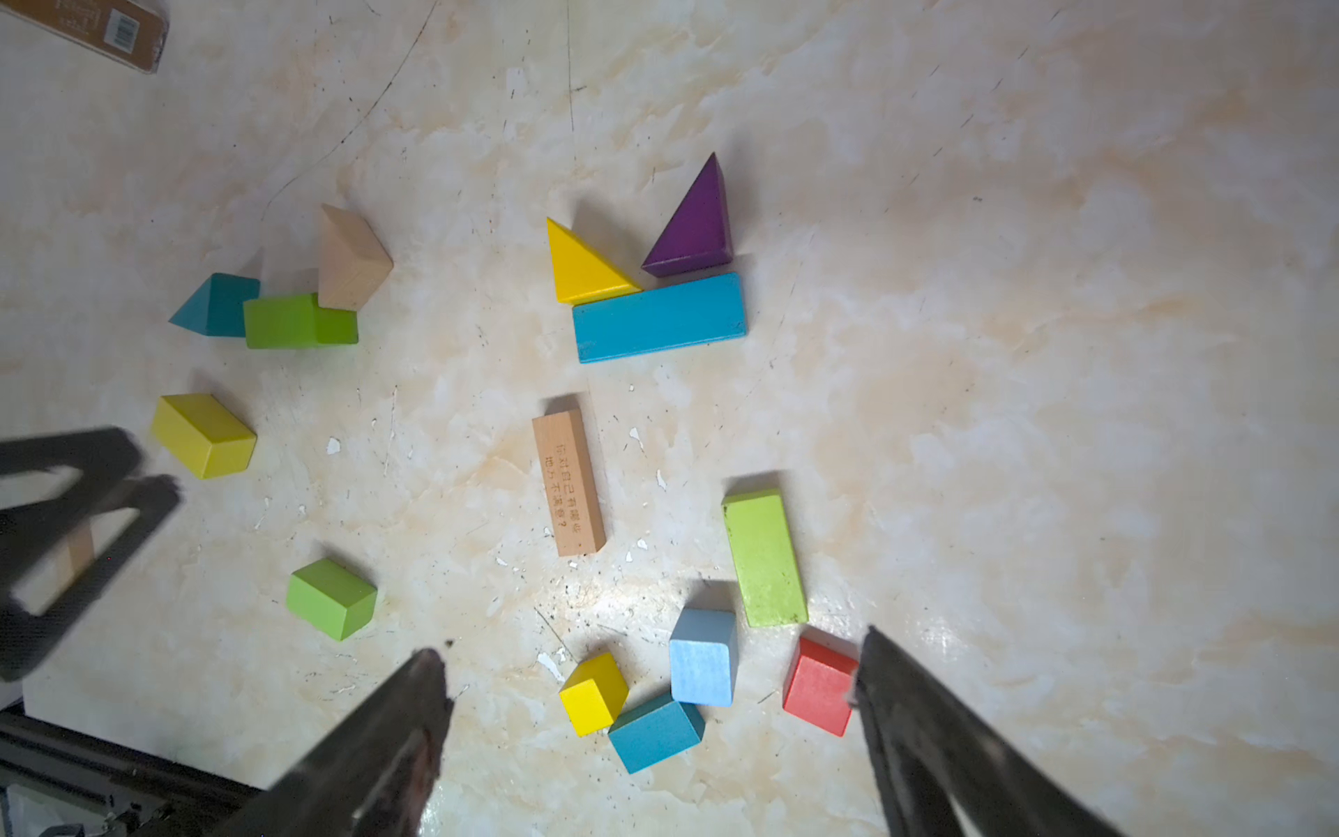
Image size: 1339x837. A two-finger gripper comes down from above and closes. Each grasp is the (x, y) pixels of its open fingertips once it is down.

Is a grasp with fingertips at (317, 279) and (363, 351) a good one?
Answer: Yes

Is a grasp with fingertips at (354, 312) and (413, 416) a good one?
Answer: No

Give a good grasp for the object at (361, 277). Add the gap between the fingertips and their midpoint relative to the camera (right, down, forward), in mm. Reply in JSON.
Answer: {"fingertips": [[315, 275], [364, 356]], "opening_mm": 64, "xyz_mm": [-210, -56, 310]}

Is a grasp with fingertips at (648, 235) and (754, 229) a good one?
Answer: Yes

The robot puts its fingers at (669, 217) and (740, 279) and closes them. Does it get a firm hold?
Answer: Yes

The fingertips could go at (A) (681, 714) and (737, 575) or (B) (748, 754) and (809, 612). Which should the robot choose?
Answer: A

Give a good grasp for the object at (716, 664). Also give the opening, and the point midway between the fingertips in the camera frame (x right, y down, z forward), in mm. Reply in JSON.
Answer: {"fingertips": [[663, 640], [759, 652]], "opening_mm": 53, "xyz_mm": [29, 120, 253]}

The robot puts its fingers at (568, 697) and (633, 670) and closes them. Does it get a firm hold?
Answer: Yes

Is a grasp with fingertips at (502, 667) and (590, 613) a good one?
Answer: No

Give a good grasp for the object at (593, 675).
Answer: [[558, 715], [642, 650]]

